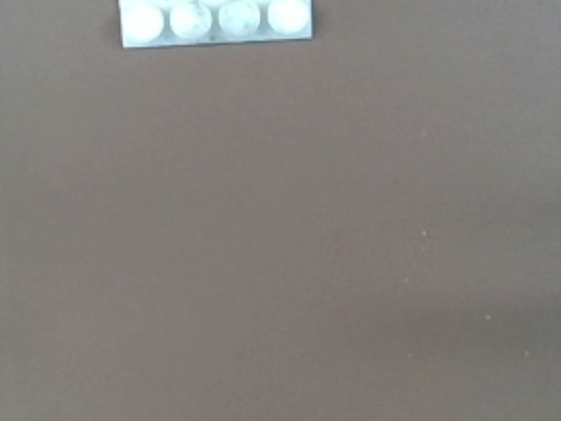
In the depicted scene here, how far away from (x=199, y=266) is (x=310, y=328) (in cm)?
9.4

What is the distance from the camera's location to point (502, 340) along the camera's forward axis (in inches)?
23.54

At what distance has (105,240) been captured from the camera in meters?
0.569

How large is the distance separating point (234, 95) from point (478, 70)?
0.168 m

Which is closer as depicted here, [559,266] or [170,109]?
[170,109]

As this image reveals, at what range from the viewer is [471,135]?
0.564m

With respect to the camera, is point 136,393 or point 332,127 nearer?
point 332,127

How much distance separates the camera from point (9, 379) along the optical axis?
0.589 meters

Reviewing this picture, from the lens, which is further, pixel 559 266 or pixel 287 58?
pixel 559 266

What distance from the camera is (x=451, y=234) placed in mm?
579

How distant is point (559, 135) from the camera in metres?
0.566

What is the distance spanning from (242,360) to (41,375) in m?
0.153

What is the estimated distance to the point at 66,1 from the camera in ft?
1.745

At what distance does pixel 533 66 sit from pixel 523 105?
0.027m

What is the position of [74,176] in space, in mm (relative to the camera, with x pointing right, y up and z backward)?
(-147, 24, -558)

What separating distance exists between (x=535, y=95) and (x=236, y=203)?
0.221 m

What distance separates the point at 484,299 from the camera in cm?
59.1

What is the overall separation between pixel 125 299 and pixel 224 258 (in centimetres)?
7.9

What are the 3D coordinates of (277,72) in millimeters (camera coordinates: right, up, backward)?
(-3, 95, -549)

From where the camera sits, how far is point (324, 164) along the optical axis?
1.850 ft

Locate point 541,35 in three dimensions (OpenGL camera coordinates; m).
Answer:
(0.177, 0.119, -0.551)
